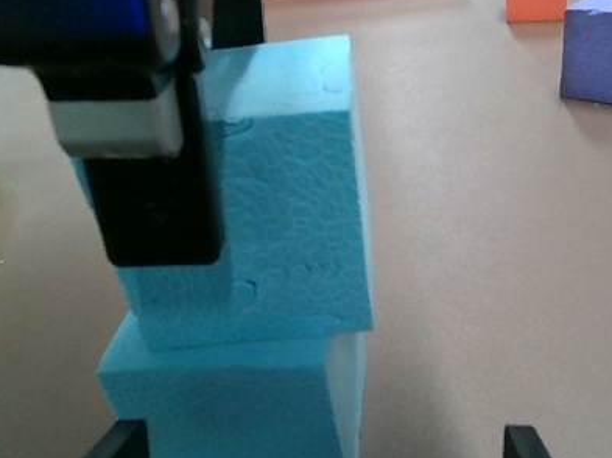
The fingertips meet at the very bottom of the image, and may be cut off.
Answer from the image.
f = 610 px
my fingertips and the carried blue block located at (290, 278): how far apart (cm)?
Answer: Distance is 5.1 cm.
